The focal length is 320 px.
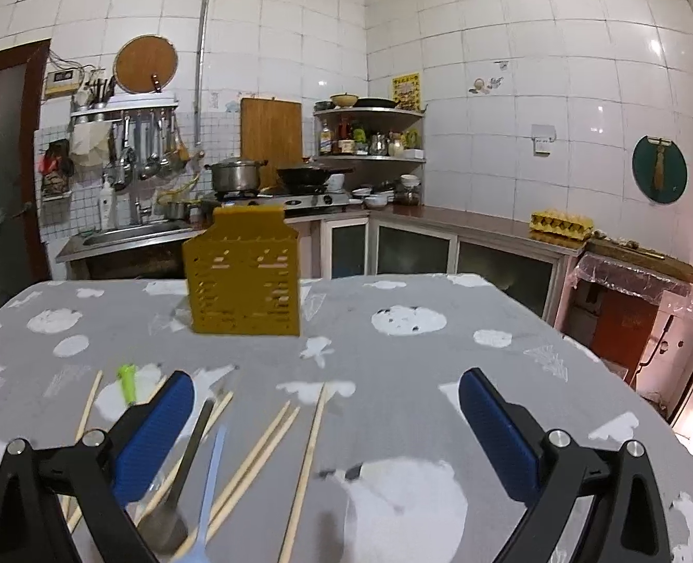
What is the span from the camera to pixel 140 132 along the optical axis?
49.44 inches

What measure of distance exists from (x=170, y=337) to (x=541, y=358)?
1.624ft

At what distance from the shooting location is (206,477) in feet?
0.632

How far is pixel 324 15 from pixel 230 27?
78.5 cm

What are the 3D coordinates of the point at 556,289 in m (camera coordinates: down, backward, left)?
(0.032, -1.039, -0.809)

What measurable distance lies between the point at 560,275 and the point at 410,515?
3.778 feet

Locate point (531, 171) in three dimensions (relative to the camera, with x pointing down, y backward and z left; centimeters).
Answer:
(-59.8, -149.2, -103.5)

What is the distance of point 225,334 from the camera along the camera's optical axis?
41.2 centimetres

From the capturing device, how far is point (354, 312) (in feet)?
1.578

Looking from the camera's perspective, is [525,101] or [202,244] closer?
[202,244]

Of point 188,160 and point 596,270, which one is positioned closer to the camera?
point 596,270

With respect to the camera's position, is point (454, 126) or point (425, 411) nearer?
point (425, 411)

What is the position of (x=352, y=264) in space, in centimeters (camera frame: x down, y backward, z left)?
(-9.1, -175.2, -3.3)

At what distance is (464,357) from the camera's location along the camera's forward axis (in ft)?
1.214

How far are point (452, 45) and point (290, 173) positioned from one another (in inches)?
54.69

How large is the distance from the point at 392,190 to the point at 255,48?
133.2 centimetres

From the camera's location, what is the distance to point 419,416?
0.907ft

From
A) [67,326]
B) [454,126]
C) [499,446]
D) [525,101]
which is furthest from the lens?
[454,126]

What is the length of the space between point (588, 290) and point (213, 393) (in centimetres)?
169.8

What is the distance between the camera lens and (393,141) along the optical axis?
6.403 feet

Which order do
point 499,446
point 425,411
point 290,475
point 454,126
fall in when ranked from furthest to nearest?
point 454,126, point 425,411, point 290,475, point 499,446

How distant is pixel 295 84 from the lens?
181.0 centimetres

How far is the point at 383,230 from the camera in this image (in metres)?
1.703
